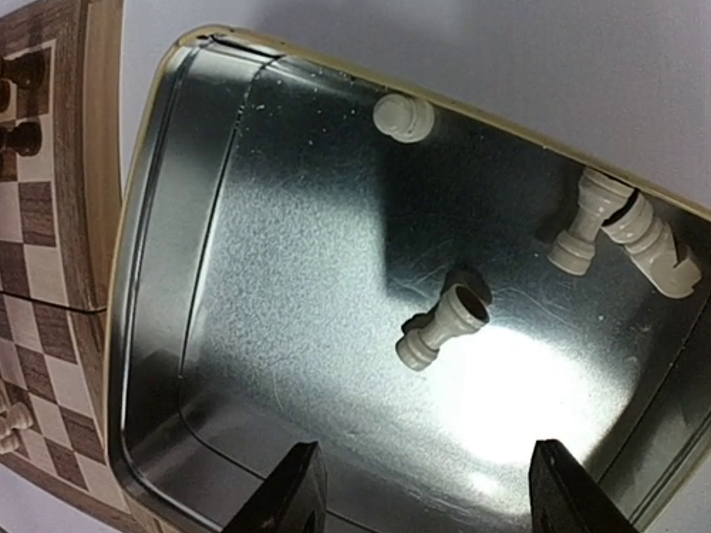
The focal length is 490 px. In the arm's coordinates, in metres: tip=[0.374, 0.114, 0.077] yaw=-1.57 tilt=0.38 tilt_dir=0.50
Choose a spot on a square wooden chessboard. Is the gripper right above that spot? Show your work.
Square wooden chessboard: at (53, 198)
Where the gripper would land: (468, 334)
Error right in the image ≈ -0.177 m
Error up in the image ≈ 0.052 m
Image right, in the arm's axes = (cos(yaw), sin(yaw)) = (cos(-1.57), sin(-1.57)) = (0.001, -1.000)
Image up, in the arm's axes = (-sin(yaw), cos(yaw)) = (1.000, 0.001)
Move = error right × image right + error up × image up = -0.177 × (0.001, -1.000) + 0.052 × (1.000, 0.001) = (0.052, 0.177) m
Target = tip + move = (0.374, 0.114) + (0.052, 0.177) = (0.426, 0.291) m
Length of the move = √(0.052² + 0.177²) = 0.184 m
Lined up (within 0.02 m)? 0.184 ≥ 0.02, so no
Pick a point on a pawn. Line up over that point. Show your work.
Pawn: at (22, 138)
Where the gripper would land: (468, 334)
Error right in the image ≈ -0.191 m
Error up in the image ≈ 0.080 m
Image right, in the arm's axes = (cos(yaw), sin(yaw)) = (cos(-1.57), sin(-1.57)) = (0.001, -1.000)
Image up, in the arm's axes = (-sin(yaw), cos(yaw)) = (1.000, 0.001)
Move = error right × image right + error up × image up = -0.191 × (0.001, -1.000) + 0.080 × (1.000, 0.001) = (0.080, 0.191) m
Target = tip + move = (0.374, 0.114) + (0.080, 0.191) = (0.454, 0.305) m
Length of the move = √(0.080² + 0.191²) = 0.207 m
Lined up already (within 0.02 m)? 0.207 ≥ 0.02, so no
